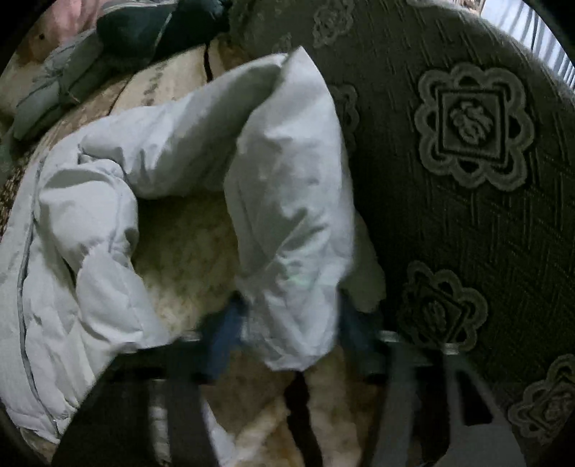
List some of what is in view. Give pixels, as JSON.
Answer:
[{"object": "grey patterned cover", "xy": [474, 125]}]

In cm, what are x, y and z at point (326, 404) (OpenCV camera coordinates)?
(2.8, 13.7, 14.0)

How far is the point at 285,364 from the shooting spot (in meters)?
0.091

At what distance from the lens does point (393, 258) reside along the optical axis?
0.157m

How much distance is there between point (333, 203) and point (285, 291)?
0.041 m

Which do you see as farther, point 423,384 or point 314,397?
point 314,397

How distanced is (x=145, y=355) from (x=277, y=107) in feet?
0.370

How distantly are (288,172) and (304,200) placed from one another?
0.012 meters

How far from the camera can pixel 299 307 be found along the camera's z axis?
0.286 ft

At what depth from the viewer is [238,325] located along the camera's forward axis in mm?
95

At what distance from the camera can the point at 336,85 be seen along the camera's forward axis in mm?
164

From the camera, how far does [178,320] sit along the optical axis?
0.546 ft

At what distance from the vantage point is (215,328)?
3.11 inches

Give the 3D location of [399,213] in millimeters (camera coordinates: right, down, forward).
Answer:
(76, -16, 142)

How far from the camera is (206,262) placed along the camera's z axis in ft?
0.613

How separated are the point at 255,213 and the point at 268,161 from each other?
0.91 inches

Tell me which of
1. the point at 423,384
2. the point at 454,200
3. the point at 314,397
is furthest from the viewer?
the point at 314,397

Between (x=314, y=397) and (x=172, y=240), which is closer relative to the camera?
(x=314, y=397)
